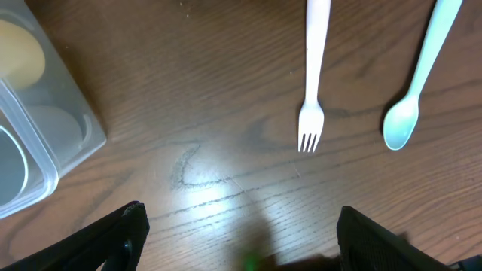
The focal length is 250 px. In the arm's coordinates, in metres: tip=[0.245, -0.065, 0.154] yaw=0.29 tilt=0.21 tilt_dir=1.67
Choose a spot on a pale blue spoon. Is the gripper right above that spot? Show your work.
Pale blue spoon: at (402, 115)
Going straight down, the gripper lands at: (233, 132)
Error right in the picture ≈ 0.172 m
Error up in the picture ≈ 0.021 m
Picture right, in the arm's axes = (cos(yaw), sin(yaw)) = (cos(0.29), sin(0.29)) = (0.958, 0.286)
Picture up, in the arm's axes = (-sin(yaw), cos(yaw)) = (-0.286, 0.958)
Move = error right × picture right + error up × picture up = 0.172 × (0.958, 0.286) + 0.021 × (-0.286, 0.958) = (0.159, 0.069) m
New position = tip + move = (0.245, -0.065) + (0.159, 0.069) = (0.404, 0.004) m
Distance to move = √(0.159² + 0.069²) = 0.173 m
Lined up (within 0.02 m)? 0.173 ≥ 0.02, so no
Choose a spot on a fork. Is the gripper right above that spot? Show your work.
Fork: at (312, 116)
Going straight down, the gripper lands at: (233, 132)
Error right in the picture ≈ 0.080 m
Error up in the picture ≈ 0.019 m
Picture right, in the arm's axes = (cos(yaw), sin(yaw)) = (cos(0.29), sin(0.29)) = (0.958, 0.286)
Picture up, in the arm's axes = (-sin(yaw), cos(yaw)) = (-0.286, 0.958)
Move = error right × picture right + error up × picture up = 0.080 × (0.958, 0.286) + 0.019 × (-0.286, 0.958) = (0.071, 0.041) m
New position = tip + move = (0.245, -0.065) + (0.071, 0.041) = (0.316, -0.024) m
Distance to move = √(0.071² + 0.041²) = 0.082 m
Lined up (within 0.02 m)? 0.082 ≥ 0.02, so no
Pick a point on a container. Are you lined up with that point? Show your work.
Container: at (53, 135)
Going straight down, the gripper lands at: (233, 132)
Error right in the picture ≈ -0.138 m
Error up in the picture ≈ 0.013 m
Picture right, in the arm's axes = (cos(yaw), sin(yaw)) = (cos(0.29), sin(0.29)) = (0.958, 0.286)
Picture up, in the arm's axes = (-sin(yaw), cos(yaw)) = (-0.286, 0.958)
Move = error right × picture right + error up × picture up = -0.138 × (0.958, 0.286) + 0.013 × (-0.286, 0.958) = (-0.136, -0.027) m
New position = tip + move = (0.245, -0.065) + (-0.136, -0.027) = (0.109, -0.092) m
Distance to move = √((-0.136)² + (-0.027)²) = 0.139 m
Lined up (within 0.02 m)? 0.139 ≥ 0.02, so no
